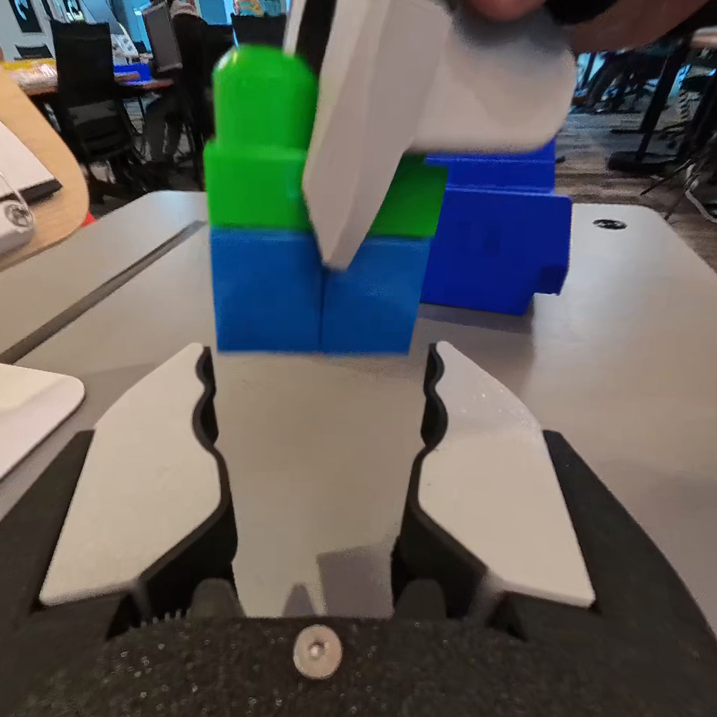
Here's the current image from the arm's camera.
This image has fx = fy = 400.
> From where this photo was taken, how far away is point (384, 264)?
12cm
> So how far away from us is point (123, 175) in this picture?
280cm
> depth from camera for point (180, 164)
365cm
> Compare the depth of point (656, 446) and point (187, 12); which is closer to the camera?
Point (656, 446)
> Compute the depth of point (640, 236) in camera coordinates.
49cm
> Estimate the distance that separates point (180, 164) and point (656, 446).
429cm
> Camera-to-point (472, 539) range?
7cm
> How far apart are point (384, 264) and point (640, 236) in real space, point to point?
50cm
